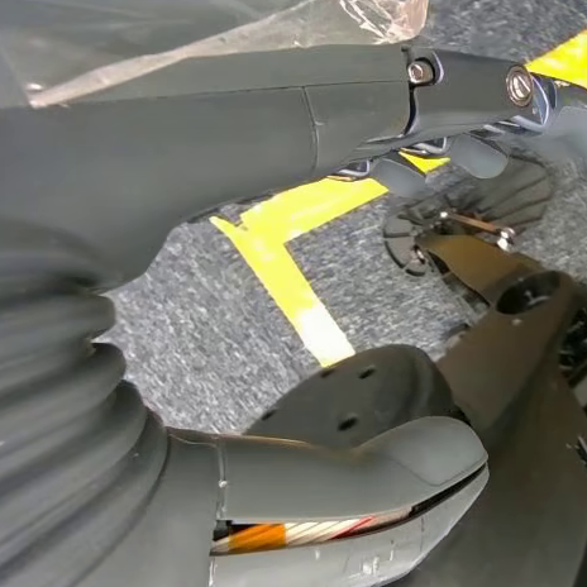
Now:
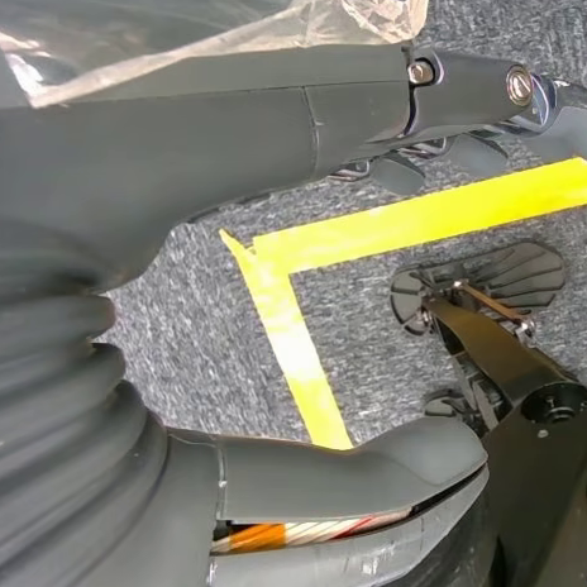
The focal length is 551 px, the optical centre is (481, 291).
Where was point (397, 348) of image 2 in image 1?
[405, 293]
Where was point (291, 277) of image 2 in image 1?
[287, 246]
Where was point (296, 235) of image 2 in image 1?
[281, 203]
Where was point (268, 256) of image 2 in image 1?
[259, 229]
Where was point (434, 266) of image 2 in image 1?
[419, 203]
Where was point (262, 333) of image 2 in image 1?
[274, 306]
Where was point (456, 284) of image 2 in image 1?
[442, 214]
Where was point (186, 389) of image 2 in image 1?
[219, 374]
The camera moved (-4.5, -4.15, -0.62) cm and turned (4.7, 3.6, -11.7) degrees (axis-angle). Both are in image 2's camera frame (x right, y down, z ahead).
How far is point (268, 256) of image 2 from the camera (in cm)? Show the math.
Same point in image 1: (259, 229)
Lens distortion: small
Corrected for the turn = (259, 229) rotated by (-4.7, -3.6, 11.7) degrees = (233, 225)
Parallax in x = 233 - 268 = -35 px
Pixels from centre = 233 - 481 = -248 px
Depth = (focal length * move right - pixels from centre * move ahead) / parallax = (551 * (-4.5) - (-248) * (-0.62)) / (-35) = (-2479.5 - 153.76) / (-35) = -2633.26 / (-35) = 75.2 cm
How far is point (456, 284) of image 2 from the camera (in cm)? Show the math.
Same point in image 1: (442, 214)
Lens distortion: small
Corrected for the turn = (442, 214) rotated by (-4.7, -3.6, 11.7) degrees = (420, 249)
Parallax in x = 420 - 456 = -36 px
Pixels from centre = 420 - 481 = -61 px
Depth = (focal length * move right - pixels from centre * move ahead) / parallax = (551 * (-4.5) - (-61) * (-0.62)) / (-36) = (-2479.5 - 37.82) / (-36) = -2517.32 / (-36) = 69.9 cm
